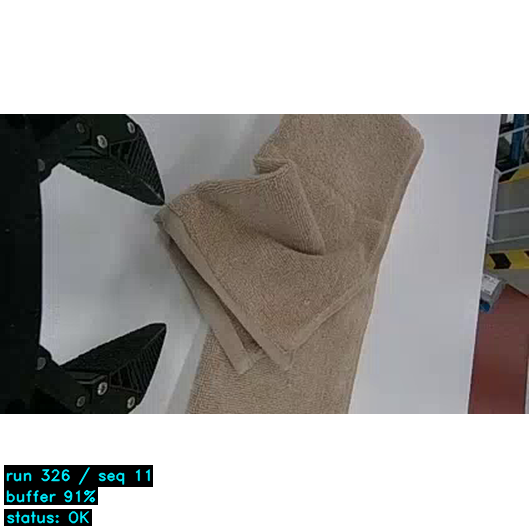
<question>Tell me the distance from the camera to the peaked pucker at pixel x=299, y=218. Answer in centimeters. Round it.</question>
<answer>Roughly 23 centimeters from the viewpoint.</answer>
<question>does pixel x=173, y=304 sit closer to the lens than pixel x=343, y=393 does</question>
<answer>Yes</answer>
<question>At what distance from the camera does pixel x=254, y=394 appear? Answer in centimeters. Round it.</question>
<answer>Its depth is about 24 centimeters.</answer>
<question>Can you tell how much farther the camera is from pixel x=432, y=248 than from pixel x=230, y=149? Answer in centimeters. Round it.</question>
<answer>Estimated 12 centimeters.</answer>
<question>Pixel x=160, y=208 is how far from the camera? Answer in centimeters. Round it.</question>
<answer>The depth is 22 centimeters.</answer>
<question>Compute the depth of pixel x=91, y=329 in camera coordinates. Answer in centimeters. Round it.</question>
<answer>Pixel x=91, y=329 sits about 20 centimeters away.</answer>
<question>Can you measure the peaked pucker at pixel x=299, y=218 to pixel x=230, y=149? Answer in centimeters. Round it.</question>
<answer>Close to 9 centimeters.</answer>
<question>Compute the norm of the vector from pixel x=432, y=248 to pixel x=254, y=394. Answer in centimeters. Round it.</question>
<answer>About 31 centimeters.</answer>
